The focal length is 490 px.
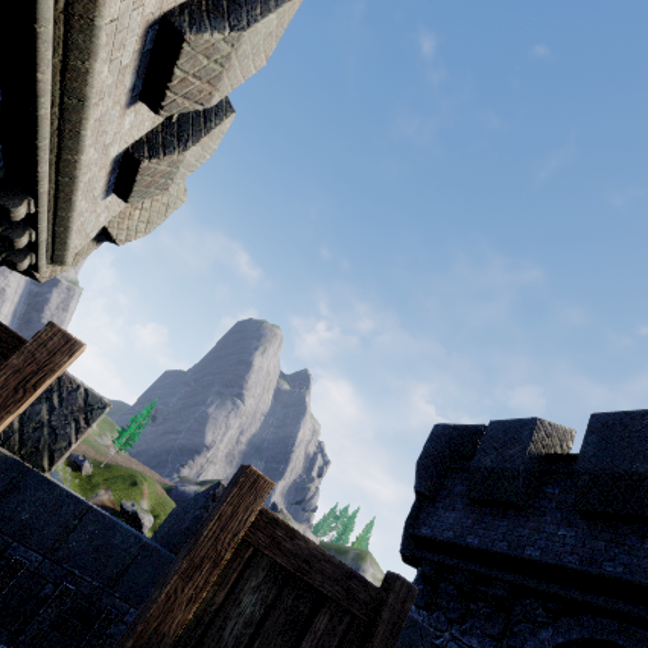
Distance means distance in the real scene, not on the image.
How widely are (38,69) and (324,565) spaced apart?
419cm

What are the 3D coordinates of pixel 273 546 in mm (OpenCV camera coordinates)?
(-210, 1026, 2310)

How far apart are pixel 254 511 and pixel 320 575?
1.54ft

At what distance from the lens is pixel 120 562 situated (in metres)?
5.48

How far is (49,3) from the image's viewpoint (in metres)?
3.52

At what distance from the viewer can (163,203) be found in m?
10.1

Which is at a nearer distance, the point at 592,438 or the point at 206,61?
the point at 206,61

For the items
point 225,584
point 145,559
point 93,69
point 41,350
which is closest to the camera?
point 41,350

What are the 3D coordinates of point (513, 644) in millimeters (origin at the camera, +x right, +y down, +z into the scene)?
(3209, 5339, 7845)

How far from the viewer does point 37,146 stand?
5.13 meters

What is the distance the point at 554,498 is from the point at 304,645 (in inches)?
306

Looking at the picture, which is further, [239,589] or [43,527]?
[43,527]

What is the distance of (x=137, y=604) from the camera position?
5.46 metres

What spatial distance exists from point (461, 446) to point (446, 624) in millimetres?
3887

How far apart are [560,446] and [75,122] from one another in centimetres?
978

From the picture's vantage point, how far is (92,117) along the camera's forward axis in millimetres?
5294

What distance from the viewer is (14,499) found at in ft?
17.1

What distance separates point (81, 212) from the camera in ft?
24.8

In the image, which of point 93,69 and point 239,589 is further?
point 93,69

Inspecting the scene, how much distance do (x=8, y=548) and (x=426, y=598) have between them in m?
7.77

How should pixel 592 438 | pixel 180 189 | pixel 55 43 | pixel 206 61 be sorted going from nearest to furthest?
pixel 55 43 → pixel 206 61 → pixel 592 438 → pixel 180 189

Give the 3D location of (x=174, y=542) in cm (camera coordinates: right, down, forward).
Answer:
(-177, 270, 637)

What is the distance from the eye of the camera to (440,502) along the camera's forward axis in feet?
35.9
